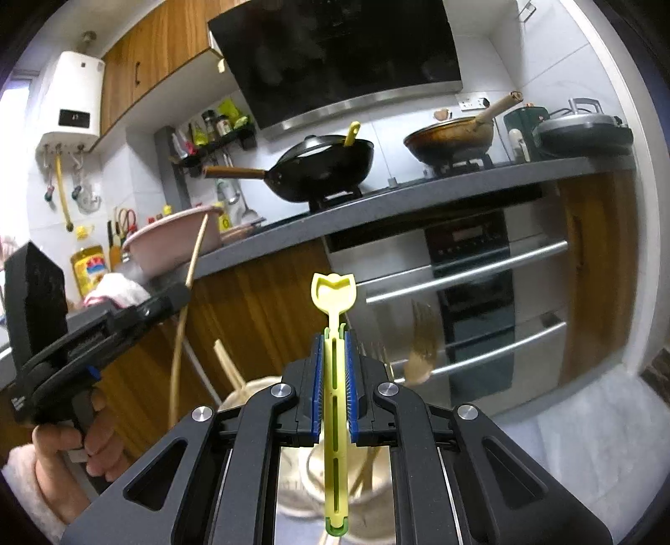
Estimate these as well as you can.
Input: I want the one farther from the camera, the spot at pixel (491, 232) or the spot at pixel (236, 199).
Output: The spot at pixel (236, 199)
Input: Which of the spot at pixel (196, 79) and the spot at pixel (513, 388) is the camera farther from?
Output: The spot at pixel (196, 79)
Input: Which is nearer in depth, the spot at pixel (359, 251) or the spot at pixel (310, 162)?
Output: The spot at pixel (359, 251)
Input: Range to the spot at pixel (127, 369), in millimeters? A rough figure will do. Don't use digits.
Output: Four hundred eighteen millimetres
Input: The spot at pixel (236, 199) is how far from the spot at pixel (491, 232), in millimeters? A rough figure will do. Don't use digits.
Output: Nine hundred ninety-three millimetres
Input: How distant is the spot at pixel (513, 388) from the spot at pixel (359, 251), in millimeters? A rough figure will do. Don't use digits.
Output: Six hundred millimetres
